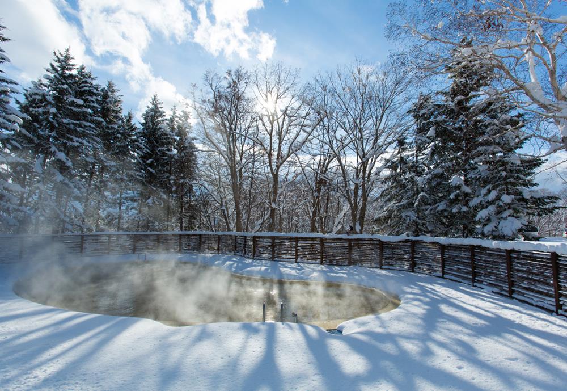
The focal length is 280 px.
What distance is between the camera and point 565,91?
7.29m

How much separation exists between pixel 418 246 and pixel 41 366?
11.6 m

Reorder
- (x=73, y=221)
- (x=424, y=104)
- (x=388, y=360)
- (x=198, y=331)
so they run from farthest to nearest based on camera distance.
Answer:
(x=73, y=221), (x=424, y=104), (x=198, y=331), (x=388, y=360)

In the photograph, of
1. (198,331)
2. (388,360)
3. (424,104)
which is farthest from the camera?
(424,104)

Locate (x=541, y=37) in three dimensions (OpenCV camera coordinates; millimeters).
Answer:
(7078, -4336, 7684)

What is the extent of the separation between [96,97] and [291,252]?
19297 millimetres

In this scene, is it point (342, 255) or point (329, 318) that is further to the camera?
point (342, 255)

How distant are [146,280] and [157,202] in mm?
14586

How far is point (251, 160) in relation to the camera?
25.9 metres

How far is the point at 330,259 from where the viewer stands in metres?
14.1

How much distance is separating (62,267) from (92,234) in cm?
344

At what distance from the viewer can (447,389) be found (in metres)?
3.13

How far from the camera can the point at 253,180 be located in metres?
27.5

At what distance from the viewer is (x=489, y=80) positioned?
26.9ft

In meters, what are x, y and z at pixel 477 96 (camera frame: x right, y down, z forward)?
(6.53, -3.35, 9.46)

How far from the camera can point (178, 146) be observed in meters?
27.7

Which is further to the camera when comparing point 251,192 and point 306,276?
point 251,192

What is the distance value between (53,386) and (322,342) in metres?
3.40

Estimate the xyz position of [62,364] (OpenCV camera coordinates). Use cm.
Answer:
(-277, 211, 350)

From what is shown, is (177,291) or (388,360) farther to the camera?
(177,291)

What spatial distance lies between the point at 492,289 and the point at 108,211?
91.2ft

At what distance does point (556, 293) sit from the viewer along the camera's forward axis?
5.92m

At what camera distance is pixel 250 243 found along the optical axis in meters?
16.7
